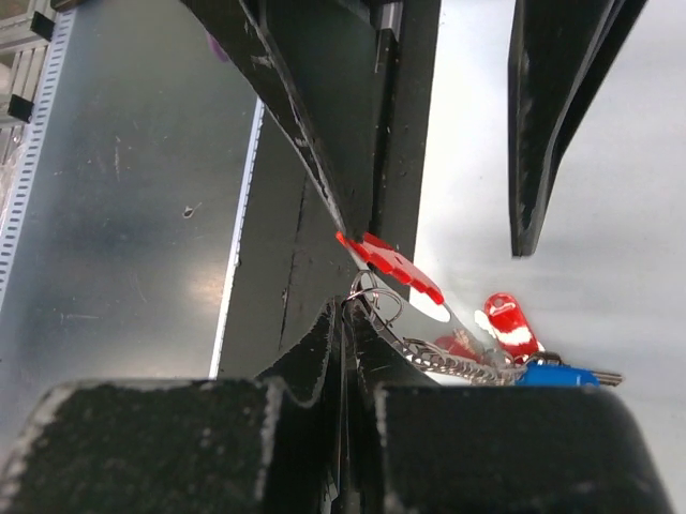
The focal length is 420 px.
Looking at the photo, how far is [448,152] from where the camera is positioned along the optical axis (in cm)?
32.8

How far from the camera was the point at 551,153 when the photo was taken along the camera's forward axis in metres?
0.10

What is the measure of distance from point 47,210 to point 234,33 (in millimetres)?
528

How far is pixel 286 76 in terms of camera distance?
0.11 metres

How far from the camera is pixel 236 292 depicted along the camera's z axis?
0.38 meters

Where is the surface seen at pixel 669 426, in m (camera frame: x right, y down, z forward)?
(0.190, 0.099, 0.245)

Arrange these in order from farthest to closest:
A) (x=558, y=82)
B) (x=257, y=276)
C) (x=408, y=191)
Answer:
1. (x=257, y=276)
2. (x=408, y=191)
3. (x=558, y=82)

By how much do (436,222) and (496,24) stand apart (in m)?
0.17

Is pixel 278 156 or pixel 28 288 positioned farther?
pixel 28 288

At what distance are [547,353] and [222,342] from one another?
0.26 metres

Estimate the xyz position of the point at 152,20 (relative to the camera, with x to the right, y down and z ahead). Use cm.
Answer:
(-23.8, -29.2, 50.6)

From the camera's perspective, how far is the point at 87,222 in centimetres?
47.7

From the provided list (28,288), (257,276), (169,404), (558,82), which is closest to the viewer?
(169,404)

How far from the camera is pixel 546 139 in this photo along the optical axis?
0.321 ft

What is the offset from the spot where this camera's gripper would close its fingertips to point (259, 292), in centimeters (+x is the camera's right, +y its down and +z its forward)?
(-7.5, 1.2, 21.6)

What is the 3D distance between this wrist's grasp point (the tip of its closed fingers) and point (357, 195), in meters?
0.04

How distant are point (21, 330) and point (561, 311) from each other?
56.4cm

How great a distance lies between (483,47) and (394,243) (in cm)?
17.3

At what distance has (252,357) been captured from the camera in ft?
1.17

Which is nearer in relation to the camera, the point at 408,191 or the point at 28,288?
the point at 408,191

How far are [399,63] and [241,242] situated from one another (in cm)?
21.1

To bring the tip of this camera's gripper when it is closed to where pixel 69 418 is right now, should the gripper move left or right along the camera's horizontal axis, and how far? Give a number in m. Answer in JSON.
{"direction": "left", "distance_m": 0.021}

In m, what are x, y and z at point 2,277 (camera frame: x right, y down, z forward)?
(-0.432, 0.023, 0.518)

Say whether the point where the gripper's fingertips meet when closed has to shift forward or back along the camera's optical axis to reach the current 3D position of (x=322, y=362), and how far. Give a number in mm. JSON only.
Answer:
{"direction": "back", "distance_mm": 61}

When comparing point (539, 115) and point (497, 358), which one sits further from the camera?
point (497, 358)

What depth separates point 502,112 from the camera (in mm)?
317

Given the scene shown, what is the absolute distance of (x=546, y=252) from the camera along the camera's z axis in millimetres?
288
